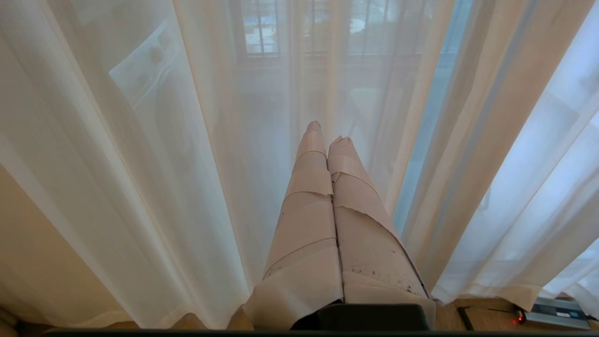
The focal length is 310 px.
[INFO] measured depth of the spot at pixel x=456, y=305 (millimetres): 1130
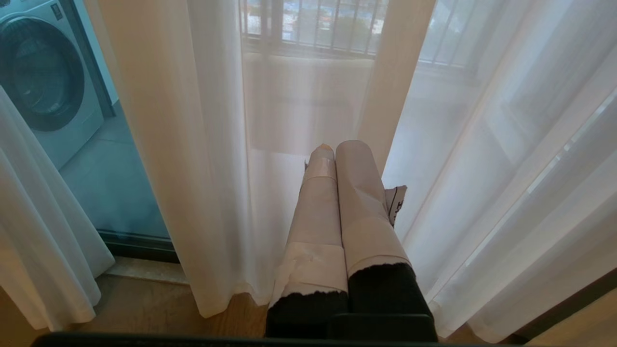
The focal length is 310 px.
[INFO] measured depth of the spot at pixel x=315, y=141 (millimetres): 636
